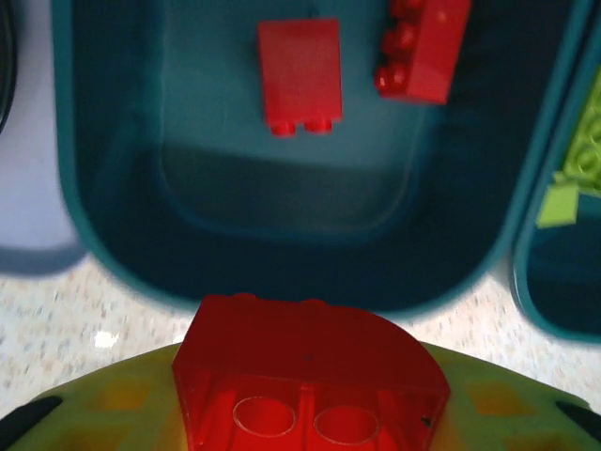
deeper of the red brick @ [310, 348] and the teal tray @ [122, 216] ... the teal tray
true distance the red brick @ [310, 348] to the teal tray @ [122, 216] ... 11 centimetres
camera-nearest of pixel [103, 40] and pixel [225, 387] ... pixel [225, 387]
viewer distance to pixel [50, 278] ... 19 centimetres
pixel [177, 193] distance from lens ... 18 centimetres
